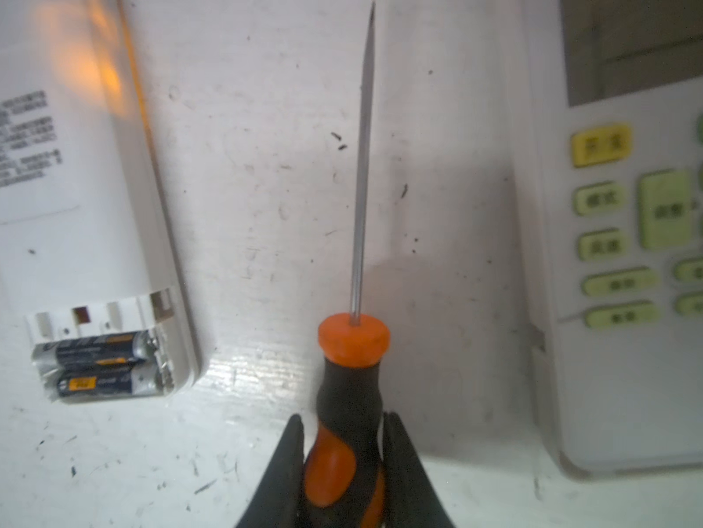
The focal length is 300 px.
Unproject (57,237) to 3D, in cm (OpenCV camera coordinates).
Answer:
(-8.6, -0.7, 8.4)

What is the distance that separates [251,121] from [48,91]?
5.3cm

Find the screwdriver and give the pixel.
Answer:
[350,365]

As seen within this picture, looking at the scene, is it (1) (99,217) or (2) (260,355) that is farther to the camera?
(2) (260,355)

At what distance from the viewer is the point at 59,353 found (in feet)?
0.311

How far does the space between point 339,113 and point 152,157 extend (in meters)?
0.063

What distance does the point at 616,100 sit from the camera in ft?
0.224

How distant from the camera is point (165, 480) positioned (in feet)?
0.376

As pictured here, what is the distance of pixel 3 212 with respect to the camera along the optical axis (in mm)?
85

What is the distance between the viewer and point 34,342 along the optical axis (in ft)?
0.313

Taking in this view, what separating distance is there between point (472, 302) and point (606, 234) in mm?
37

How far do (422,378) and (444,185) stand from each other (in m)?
0.059

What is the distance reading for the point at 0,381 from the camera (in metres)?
0.114

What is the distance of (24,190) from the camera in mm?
83

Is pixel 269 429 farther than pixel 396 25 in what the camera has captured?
Yes

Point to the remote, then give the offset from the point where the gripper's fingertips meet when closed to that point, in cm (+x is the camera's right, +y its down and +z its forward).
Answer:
[60,206], offset (-8.0, -6.5, -1.2)

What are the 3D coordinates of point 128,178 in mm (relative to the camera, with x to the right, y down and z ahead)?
(-65, -23, 85)

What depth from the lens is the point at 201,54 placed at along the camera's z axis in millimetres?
88
